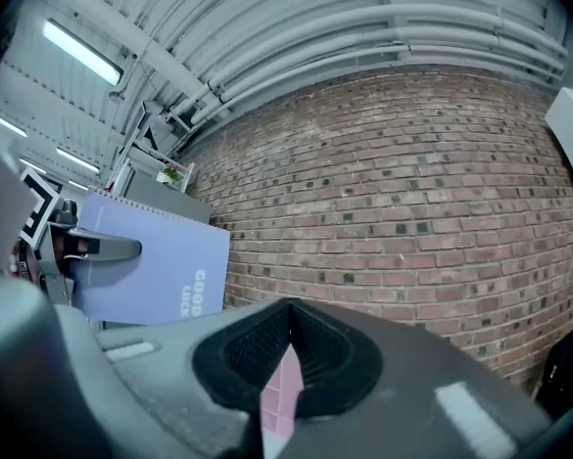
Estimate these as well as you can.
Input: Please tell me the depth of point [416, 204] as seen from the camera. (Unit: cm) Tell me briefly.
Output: In this image, the depth of point [416, 204] is roughly 47.4 centimeters.
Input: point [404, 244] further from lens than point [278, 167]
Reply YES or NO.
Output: NO.
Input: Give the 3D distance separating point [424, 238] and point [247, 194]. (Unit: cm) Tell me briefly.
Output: The real-world distance between point [424, 238] and point [247, 194] is approximately 89.0 centimeters.
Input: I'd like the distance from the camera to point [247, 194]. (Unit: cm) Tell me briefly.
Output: The camera is separated from point [247, 194] by 89.6 centimeters.
